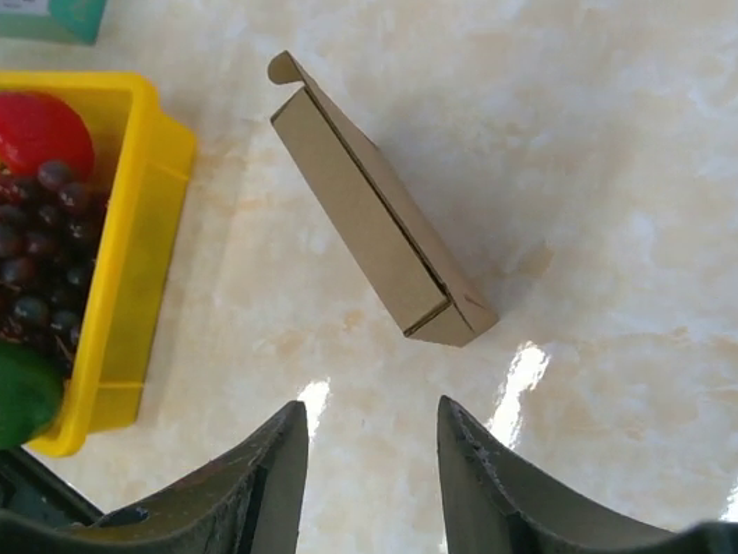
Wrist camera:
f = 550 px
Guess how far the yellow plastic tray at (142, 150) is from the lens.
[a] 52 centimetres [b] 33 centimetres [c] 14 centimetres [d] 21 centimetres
[b] 33 centimetres
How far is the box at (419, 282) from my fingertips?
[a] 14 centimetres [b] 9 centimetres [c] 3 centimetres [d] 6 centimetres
[b] 9 centimetres
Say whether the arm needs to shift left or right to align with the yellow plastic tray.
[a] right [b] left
[b] left
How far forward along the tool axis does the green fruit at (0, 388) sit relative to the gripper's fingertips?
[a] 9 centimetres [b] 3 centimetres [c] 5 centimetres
[a] 9 centimetres
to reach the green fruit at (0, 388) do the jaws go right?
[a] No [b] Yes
[a] No
